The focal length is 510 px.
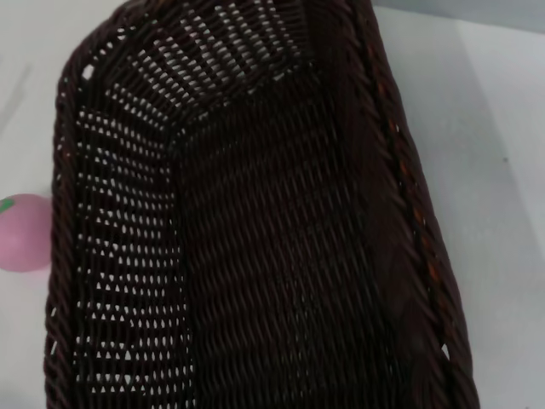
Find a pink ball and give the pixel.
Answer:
[25,233]

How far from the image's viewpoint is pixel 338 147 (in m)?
0.345

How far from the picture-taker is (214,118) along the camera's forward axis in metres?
0.400

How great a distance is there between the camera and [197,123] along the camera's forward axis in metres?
0.404

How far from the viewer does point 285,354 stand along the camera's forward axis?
32.1cm

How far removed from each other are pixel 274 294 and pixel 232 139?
0.408 feet

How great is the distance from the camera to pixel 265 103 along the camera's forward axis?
0.384m

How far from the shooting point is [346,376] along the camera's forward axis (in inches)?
11.90

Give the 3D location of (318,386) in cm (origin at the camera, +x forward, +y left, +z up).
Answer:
(30.7, -2.4, -10.7)

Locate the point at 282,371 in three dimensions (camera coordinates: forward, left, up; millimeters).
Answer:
(319, -2, -102)

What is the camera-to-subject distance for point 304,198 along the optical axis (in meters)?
0.346

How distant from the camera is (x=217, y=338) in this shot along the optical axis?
34.4 centimetres

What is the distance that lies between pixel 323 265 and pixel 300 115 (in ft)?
0.363

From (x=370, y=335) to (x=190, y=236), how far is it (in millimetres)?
151

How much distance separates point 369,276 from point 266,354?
0.269 feet
